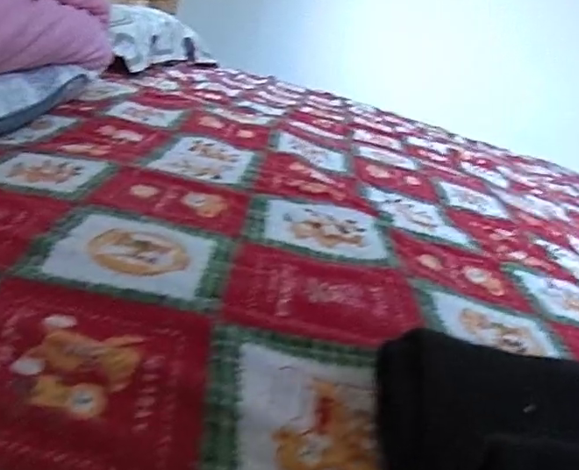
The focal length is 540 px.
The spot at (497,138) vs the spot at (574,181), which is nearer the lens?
The spot at (574,181).
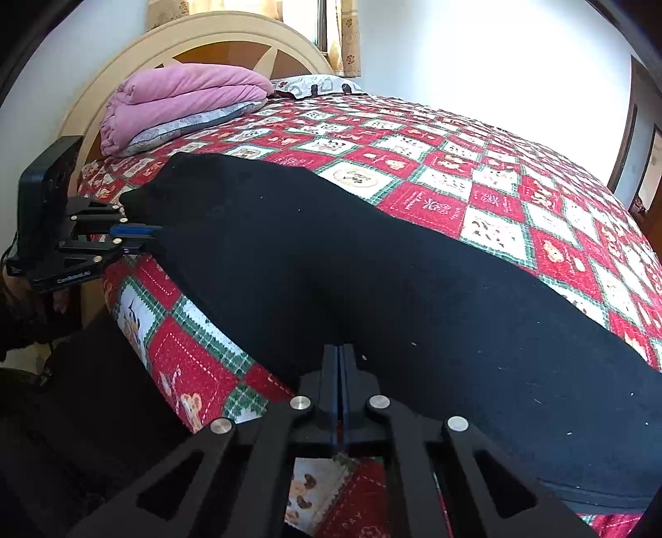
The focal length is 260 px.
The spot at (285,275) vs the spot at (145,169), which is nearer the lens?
The spot at (285,275).
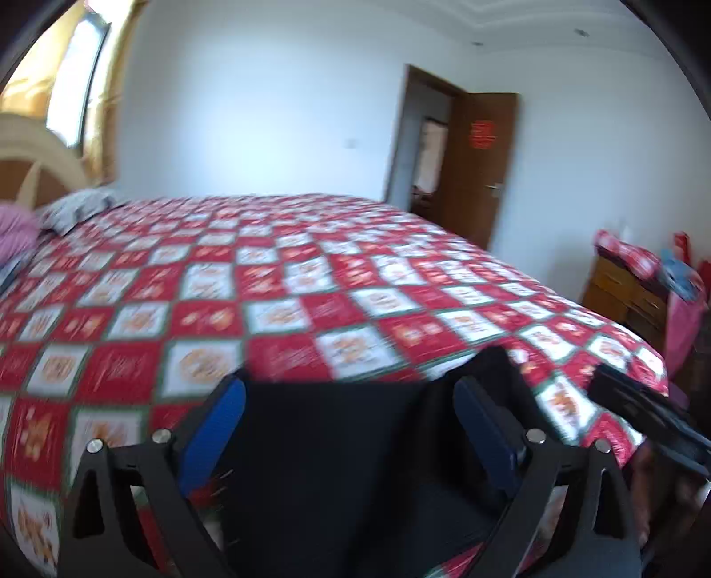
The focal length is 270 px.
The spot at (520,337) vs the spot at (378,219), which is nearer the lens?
The spot at (520,337).
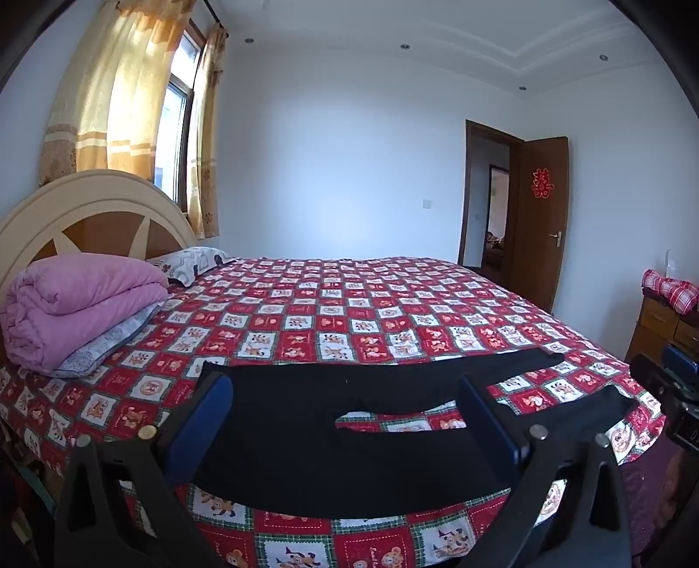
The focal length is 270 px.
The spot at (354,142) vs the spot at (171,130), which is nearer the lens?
The spot at (171,130).
